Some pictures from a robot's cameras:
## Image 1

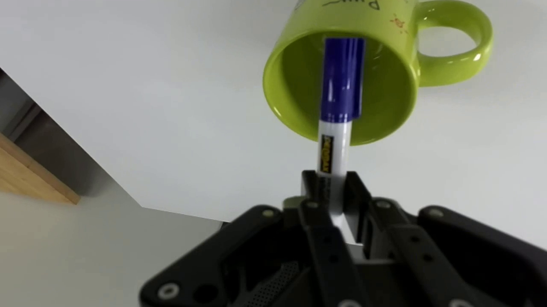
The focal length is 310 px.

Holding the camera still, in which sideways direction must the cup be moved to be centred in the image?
Left.
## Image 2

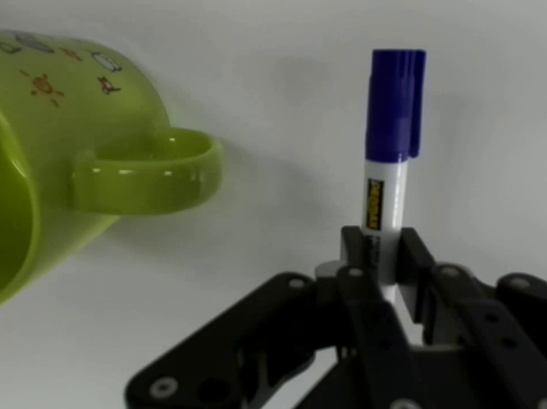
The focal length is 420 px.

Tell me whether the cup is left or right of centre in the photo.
Left.
